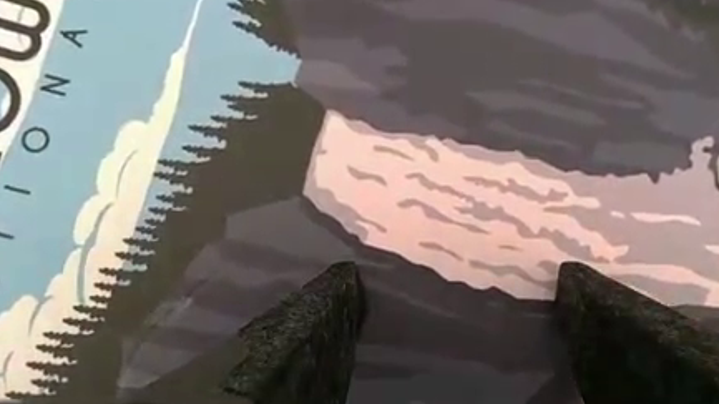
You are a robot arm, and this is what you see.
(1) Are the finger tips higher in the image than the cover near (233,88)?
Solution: No.
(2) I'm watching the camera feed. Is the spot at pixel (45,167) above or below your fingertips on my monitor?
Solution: In the picture, the spot at pixel (45,167) is above the fingertips.
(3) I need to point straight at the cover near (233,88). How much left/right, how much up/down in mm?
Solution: 46 mm left and 39 mm up to line up with the cover.
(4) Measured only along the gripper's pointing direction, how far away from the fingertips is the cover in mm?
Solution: Roughly 11 mm.
